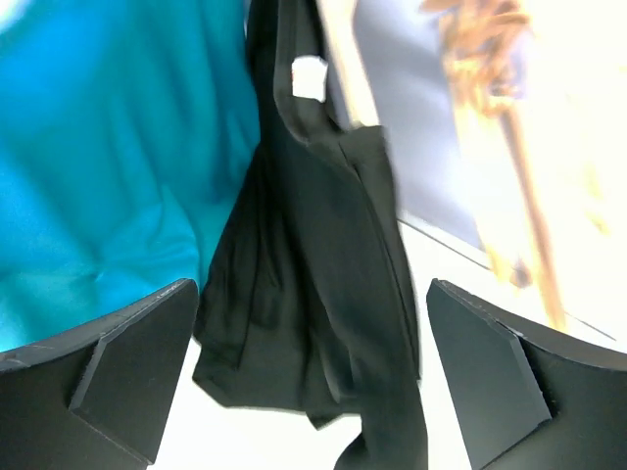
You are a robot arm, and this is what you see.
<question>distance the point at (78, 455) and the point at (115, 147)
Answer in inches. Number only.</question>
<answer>12.9</answer>
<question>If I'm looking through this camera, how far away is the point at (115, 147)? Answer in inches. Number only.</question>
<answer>13.8</answer>
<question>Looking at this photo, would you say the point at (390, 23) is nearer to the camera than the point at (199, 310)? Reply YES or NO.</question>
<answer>YES</answer>
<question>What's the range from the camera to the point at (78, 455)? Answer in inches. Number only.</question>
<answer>3.0</answer>
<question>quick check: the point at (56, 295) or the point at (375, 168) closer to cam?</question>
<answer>point at (375, 168)</answer>
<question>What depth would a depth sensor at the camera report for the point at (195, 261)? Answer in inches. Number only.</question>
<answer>19.6</answer>
